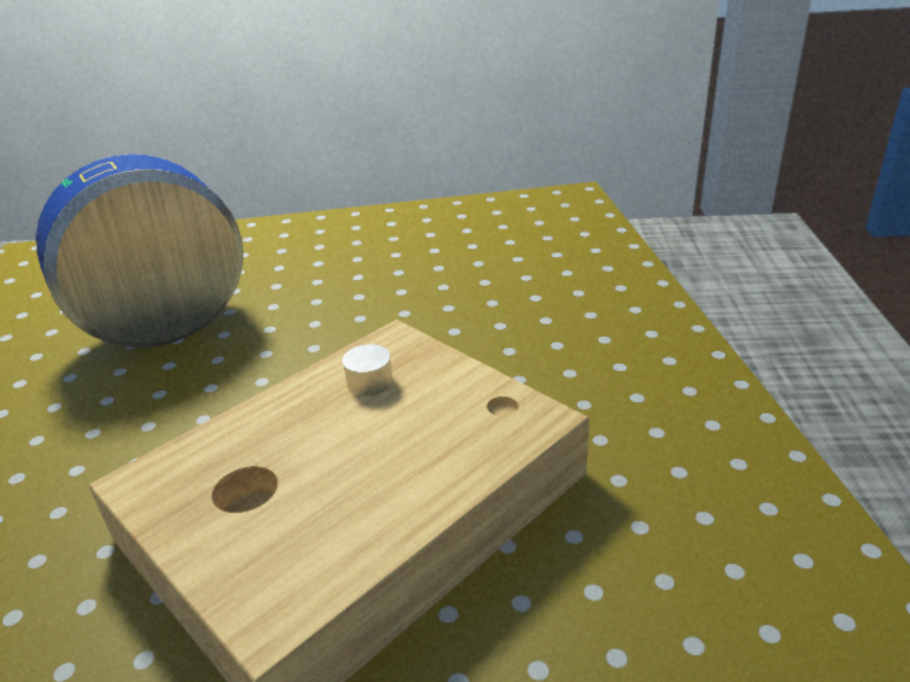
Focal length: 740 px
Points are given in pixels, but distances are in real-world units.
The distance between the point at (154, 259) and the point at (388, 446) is 15.8cm.
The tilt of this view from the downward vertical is 57°.
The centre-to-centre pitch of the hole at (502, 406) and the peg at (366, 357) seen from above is 5.2cm.
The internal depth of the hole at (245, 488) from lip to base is 1.1cm.
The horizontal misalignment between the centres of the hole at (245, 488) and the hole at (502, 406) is 9.0cm.
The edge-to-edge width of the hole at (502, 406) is 1.1cm.
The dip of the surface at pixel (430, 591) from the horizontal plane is 90°.
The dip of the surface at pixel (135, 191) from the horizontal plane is 89°.
